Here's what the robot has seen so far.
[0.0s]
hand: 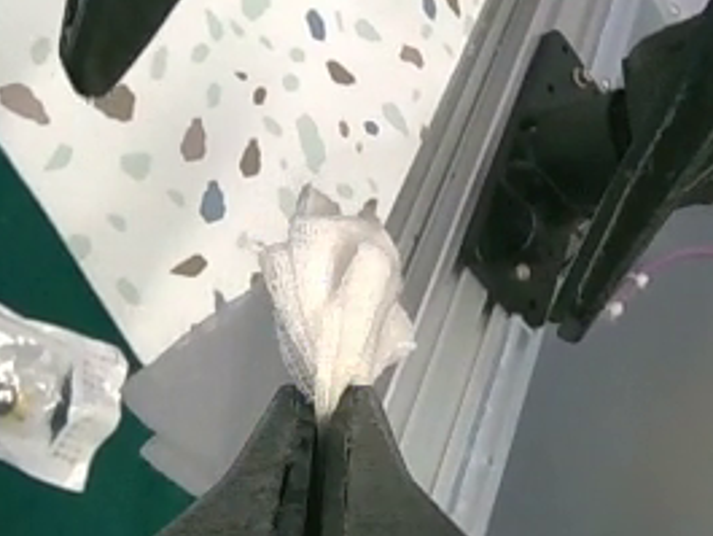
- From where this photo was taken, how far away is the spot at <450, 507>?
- 20 inches
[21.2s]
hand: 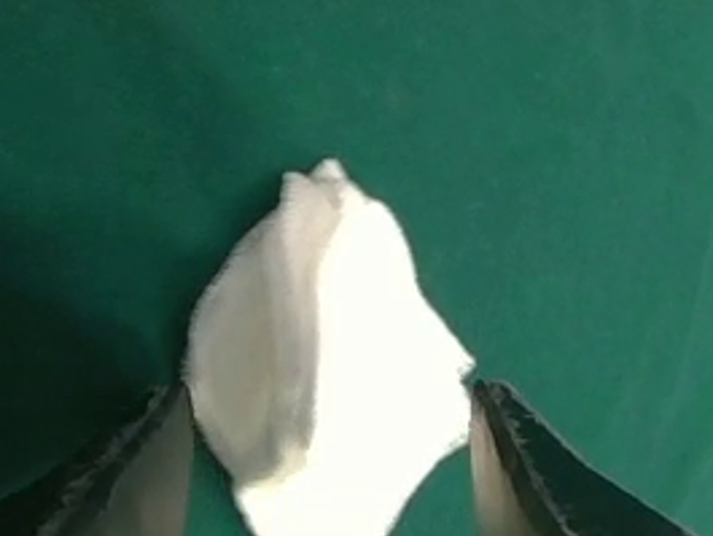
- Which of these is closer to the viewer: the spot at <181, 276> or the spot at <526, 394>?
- the spot at <181, 276>
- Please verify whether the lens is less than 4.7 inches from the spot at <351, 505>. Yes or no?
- no
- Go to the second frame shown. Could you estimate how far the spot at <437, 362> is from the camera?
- 9 inches
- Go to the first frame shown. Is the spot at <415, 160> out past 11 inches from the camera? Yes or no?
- yes
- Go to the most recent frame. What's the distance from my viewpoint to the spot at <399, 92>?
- 7 inches
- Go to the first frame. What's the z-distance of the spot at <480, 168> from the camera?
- 22 inches
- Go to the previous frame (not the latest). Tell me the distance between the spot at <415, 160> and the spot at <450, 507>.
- 7 inches
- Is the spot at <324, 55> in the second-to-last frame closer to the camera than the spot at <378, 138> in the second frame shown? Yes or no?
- no
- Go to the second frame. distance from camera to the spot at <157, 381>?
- 6 inches
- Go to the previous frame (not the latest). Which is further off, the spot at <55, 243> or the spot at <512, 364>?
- the spot at <512, 364>
